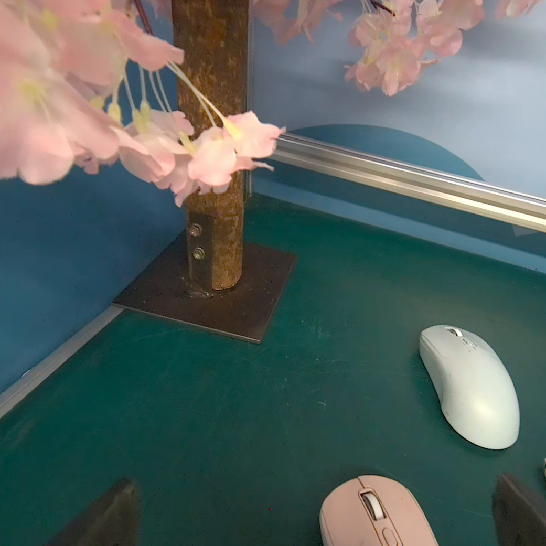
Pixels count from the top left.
remaining stroke from the jaw tips to the wireless mouse near (470, 378): 14.9 cm
the wireless mouse near (470, 378) left/right of gripper: right
